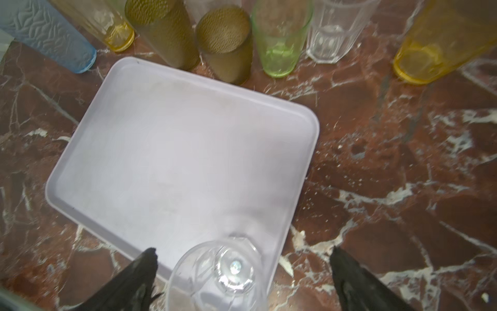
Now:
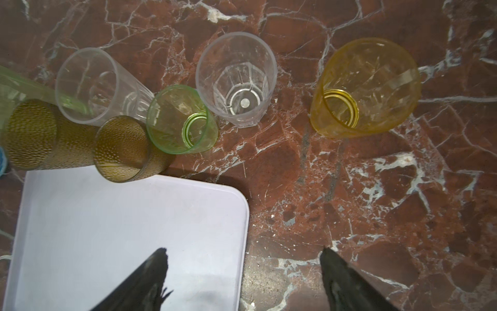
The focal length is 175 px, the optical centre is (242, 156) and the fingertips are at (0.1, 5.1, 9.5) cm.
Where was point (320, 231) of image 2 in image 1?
[393, 170]
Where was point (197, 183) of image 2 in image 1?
[269, 99]
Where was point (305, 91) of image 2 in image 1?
[390, 41]
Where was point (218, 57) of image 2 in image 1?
out of view
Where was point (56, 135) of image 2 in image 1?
[168, 13]
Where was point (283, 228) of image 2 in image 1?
[350, 161]
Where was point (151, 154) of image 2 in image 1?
[243, 46]
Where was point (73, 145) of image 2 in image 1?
[175, 28]
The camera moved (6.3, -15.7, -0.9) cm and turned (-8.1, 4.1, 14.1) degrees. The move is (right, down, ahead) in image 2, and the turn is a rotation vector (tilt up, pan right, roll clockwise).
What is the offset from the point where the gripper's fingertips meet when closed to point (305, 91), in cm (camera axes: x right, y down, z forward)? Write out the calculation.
In image 1: (390, 41)
Lens distortion: small
With the camera's turn undone = (390, 41) rotated by (8.1, -4.1, -14.1) degrees = (349, -26)
Shift in y = -26 - 91 = -117 px
Pixels from centre = -26 - 156 = -182 px
Depth = (focal length * move down - pixels from centre * move ahead) / shift = (175 * (-15.7) - (-182) * (-0.9)) / (-117) = (-2747.5 - 163.8) / (-117) = -2911.3 / (-117) = 24.9 cm
Right of the camera ≈ 8.9 cm
Down from the camera ≈ -8.7 cm
From the fingertips = (right, down, depth) - fingertips = (8.9, -8.7, 24.9) - (0.1, 5.1, 9.5) = (8.8, -13.8, 15.4) cm
Is that point where the fingertips would close? no
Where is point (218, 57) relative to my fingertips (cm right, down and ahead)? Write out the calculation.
In image 1: out of view, so can't triangulate
Depth by eye ≈ 20.0 cm
Right of the camera ≈ -2.7 cm
Down from the camera ≈ -10.6 cm
From the fingertips = (right, down, depth) - fingertips = (-2.7, -10.6, 20.0) - (0.1, 5.1, 9.5) = (-2.8, -15.7, 10.5) cm
Is that point where the fingertips would close? no
